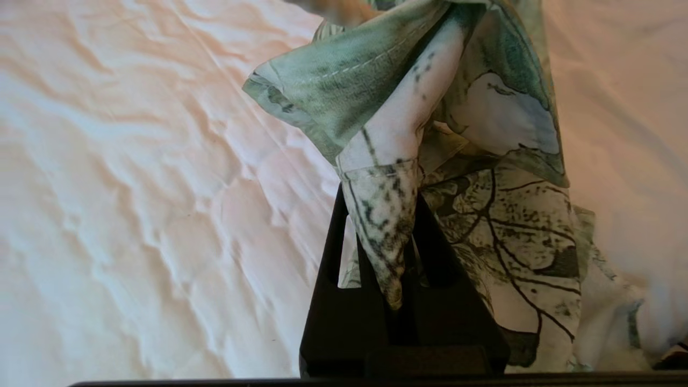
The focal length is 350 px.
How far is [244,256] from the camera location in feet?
1.197

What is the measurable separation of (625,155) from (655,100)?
0.076m

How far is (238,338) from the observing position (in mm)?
345

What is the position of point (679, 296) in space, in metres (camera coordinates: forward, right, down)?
(0.328, 0.325, 0.098)

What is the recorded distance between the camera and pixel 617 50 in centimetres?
39.8

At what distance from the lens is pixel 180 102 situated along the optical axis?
40.6cm

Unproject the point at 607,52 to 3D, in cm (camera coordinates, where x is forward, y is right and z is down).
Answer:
(39.8, 30.9, -16.7)

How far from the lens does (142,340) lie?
1.136 ft

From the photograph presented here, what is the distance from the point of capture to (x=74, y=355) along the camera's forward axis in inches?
13.53

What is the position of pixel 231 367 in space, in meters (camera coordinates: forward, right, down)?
(0.338, -0.110, 0.171)

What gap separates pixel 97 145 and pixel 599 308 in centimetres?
55.8

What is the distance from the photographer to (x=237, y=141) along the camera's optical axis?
394 mm

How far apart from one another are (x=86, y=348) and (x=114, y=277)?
0.238 ft

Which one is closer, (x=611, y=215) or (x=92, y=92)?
(x=611, y=215)

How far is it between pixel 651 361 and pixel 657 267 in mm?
89

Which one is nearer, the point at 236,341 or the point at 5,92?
the point at 236,341

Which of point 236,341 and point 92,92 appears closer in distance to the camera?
point 236,341

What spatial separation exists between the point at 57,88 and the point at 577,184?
605 mm

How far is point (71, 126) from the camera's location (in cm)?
40.0

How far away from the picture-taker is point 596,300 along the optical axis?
12.68 inches

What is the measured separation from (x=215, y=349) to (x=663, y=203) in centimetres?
48.0
